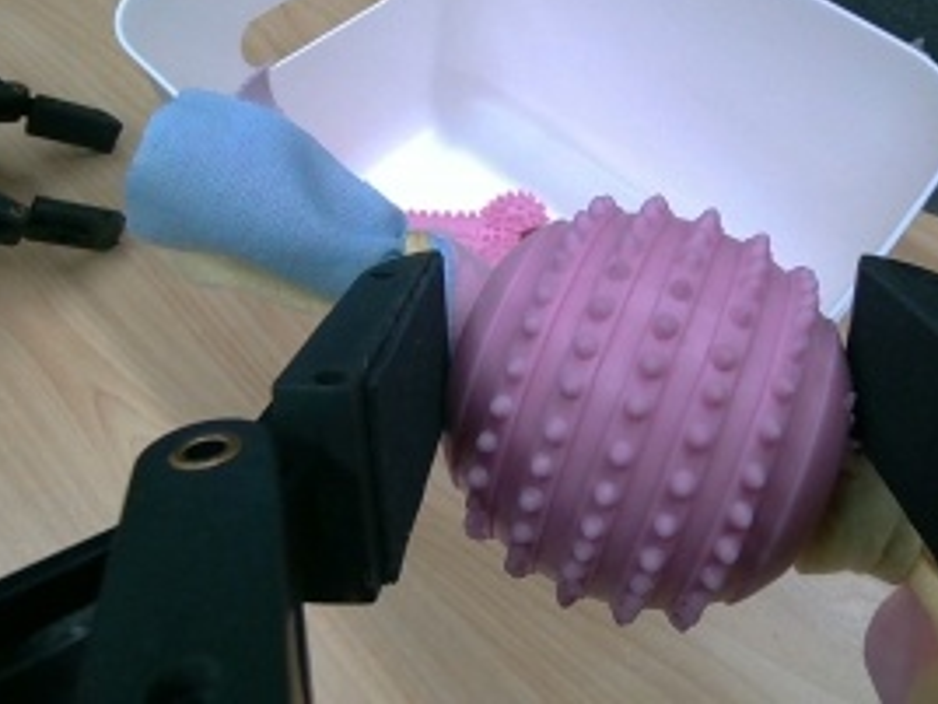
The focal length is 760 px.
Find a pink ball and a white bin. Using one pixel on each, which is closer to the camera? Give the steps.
Pink ball: at (652, 387), depth ≈ 8.9 cm
White bin: at (579, 61), depth ≈ 37.8 cm
Depths: 8.9 < 37.8
Answer: pink ball
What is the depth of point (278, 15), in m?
0.475
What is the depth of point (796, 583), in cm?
30.4
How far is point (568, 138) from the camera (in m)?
0.413
